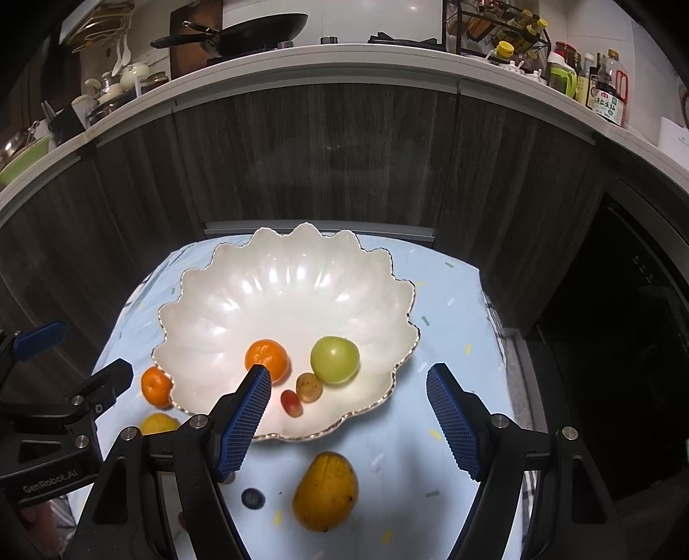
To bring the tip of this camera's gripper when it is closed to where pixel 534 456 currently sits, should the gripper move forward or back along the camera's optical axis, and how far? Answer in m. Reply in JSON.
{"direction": "back", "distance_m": 0.074}

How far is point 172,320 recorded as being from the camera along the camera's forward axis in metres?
0.259

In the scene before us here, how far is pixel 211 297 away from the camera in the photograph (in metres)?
0.316

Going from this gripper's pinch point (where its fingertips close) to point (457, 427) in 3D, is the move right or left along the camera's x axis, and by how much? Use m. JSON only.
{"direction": "right", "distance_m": 0.036}

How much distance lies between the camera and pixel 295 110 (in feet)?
1.334

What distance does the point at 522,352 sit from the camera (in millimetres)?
762

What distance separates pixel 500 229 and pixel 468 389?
0.452 meters

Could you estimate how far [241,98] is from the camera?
383 millimetres

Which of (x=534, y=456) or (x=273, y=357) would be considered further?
(x=273, y=357)

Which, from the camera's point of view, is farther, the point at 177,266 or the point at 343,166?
the point at 343,166

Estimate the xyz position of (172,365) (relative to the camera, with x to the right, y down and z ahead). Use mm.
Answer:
(-181, 70, 223)

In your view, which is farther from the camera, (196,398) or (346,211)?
(346,211)

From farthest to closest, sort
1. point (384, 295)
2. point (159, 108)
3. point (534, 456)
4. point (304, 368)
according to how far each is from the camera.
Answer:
1. point (159, 108)
2. point (384, 295)
3. point (304, 368)
4. point (534, 456)

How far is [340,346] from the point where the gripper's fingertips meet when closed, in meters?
0.116

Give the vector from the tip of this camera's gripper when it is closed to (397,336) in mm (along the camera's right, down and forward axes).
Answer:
(48, 3, 131)

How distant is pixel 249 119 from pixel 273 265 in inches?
12.95

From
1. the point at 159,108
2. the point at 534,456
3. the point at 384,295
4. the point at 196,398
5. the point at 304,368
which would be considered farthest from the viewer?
the point at 159,108

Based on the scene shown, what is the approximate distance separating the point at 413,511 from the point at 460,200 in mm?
553

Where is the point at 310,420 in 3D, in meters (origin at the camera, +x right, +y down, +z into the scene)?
(-0.035, 0.114, 0.226)

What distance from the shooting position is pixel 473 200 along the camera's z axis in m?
0.506

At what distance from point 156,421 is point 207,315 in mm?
156

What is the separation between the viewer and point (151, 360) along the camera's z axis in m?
0.273

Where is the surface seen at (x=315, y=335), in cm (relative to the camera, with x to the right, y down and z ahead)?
(-3.8, 4.5, 31.1)

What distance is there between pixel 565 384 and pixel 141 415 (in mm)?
900

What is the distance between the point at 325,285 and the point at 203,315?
0.167 m

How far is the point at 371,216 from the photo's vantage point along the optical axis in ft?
1.869

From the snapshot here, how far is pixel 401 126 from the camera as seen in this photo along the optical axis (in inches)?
16.38
